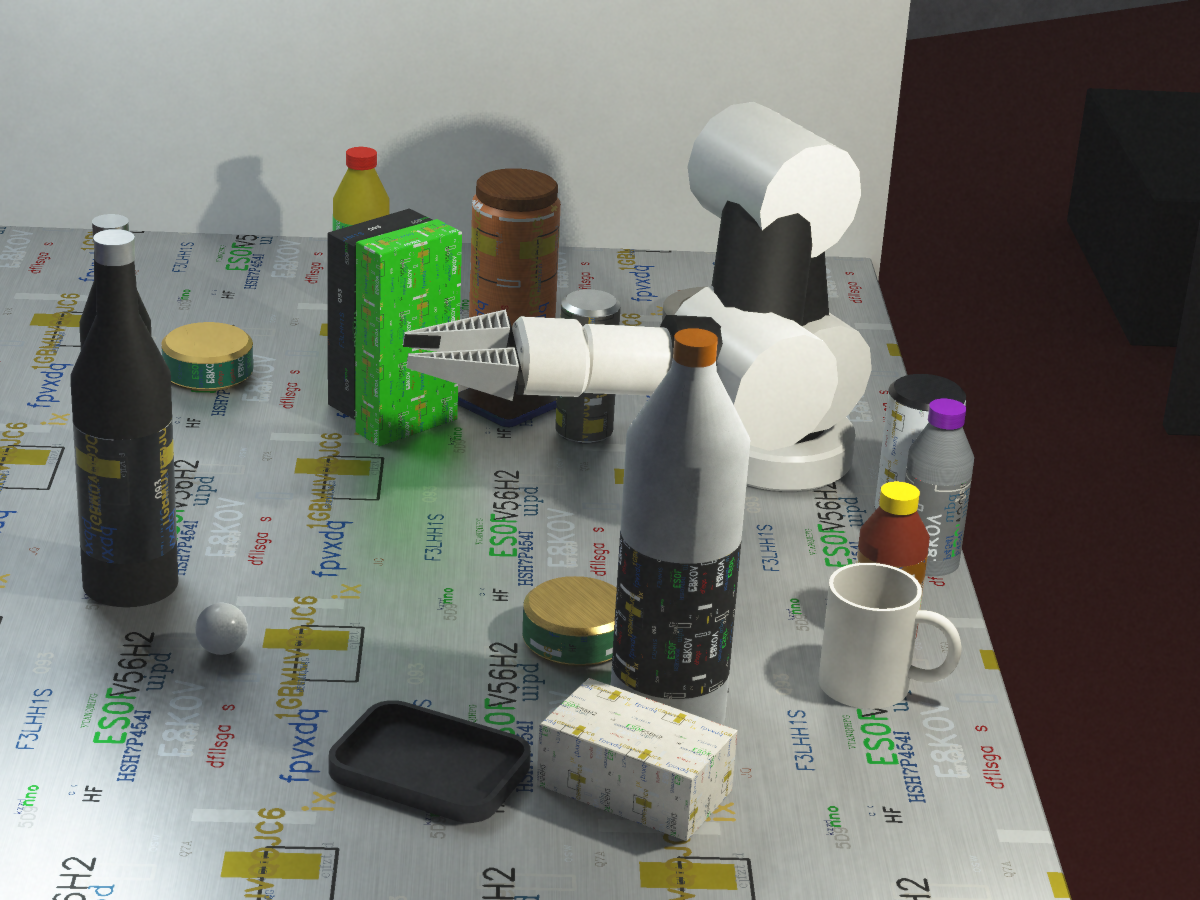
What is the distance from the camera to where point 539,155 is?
8.282 ft

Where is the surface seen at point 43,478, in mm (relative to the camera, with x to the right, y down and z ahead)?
(-481, 25, 2068)

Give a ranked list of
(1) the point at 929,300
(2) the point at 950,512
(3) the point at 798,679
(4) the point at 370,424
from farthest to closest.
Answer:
1. (1) the point at 929,300
2. (4) the point at 370,424
3. (2) the point at 950,512
4. (3) the point at 798,679

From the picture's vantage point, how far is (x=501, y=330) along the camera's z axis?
1.925 meters

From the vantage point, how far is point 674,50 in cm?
247.4

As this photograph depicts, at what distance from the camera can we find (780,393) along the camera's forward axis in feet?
6.328

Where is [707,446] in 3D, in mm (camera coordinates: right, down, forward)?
(75, -2, 1657)

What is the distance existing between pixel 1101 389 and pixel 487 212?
1.998 m

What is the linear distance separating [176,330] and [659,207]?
56.9 centimetres

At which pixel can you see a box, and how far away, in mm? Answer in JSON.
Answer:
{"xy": [636, 758], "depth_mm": 1654}

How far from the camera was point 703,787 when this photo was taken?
1.661m

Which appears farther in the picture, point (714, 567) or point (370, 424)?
point (370, 424)

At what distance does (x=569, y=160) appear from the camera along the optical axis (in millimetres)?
2528

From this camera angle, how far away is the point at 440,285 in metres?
2.124

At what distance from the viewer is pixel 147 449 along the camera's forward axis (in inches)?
72.22

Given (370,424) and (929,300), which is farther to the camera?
(929,300)

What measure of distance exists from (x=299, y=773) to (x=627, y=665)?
0.819ft

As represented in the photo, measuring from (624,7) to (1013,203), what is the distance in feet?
8.105
